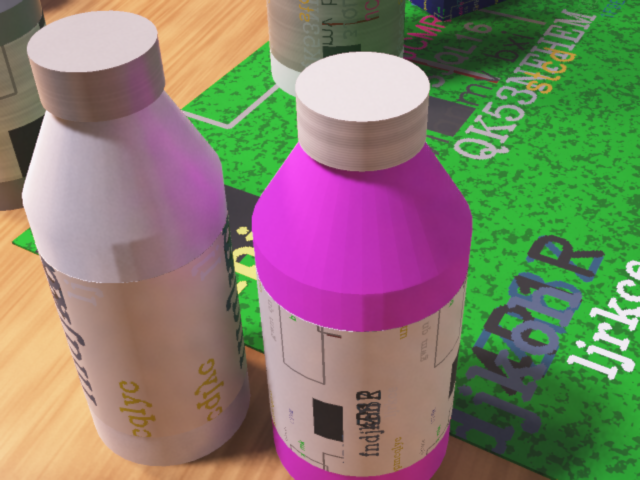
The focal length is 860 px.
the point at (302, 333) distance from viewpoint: 21.1 centimeters
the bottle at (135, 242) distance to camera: 20.8 centimeters
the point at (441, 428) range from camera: 24.8 centimeters
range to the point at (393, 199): 19.3 centimeters
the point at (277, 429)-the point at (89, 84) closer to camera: The point at (89, 84)
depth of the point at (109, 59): 19.3 centimeters
